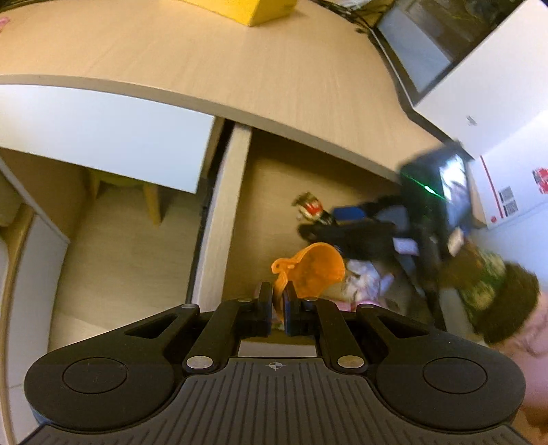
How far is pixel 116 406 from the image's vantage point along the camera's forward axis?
0.04 m

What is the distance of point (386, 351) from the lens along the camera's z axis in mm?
65

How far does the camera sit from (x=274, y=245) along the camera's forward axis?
0.31 meters

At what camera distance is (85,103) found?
0.18 meters

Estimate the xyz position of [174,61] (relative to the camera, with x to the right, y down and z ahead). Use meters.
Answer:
(-0.098, -0.163, 0.199)

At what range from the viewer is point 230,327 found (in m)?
0.08

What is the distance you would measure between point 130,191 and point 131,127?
2.773 ft

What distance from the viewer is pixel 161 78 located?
0.608ft

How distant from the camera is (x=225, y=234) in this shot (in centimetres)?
18.1

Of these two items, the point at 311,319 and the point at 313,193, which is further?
the point at 313,193

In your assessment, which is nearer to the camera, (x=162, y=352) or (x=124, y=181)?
(x=162, y=352)

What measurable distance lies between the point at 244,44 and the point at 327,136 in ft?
0.52

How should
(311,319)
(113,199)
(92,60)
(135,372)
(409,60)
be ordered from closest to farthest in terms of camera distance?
(135,372), (311,319), (92,60), (409,60), (113,199)

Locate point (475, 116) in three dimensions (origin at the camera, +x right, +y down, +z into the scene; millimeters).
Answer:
(325, -179, 288)

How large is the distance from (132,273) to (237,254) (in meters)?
0.75

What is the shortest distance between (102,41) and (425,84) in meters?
0.43

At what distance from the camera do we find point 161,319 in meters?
0.08

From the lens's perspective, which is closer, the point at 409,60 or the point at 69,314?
the point at 409,60

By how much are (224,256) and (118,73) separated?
19.4 cm

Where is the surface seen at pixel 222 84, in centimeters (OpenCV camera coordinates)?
(-4.8, -13.2, 20.8)

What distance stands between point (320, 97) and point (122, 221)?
909 millimetres

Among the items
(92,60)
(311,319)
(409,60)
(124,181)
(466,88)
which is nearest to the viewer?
(311,319)

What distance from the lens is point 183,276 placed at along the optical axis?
3.000 feet
